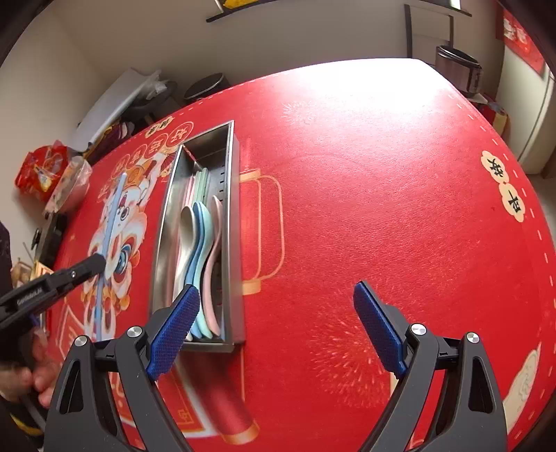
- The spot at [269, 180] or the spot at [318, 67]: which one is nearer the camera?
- The spot at [269, 180].
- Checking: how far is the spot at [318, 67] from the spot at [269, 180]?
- 13.4 in.
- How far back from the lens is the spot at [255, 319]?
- 7.3 in.
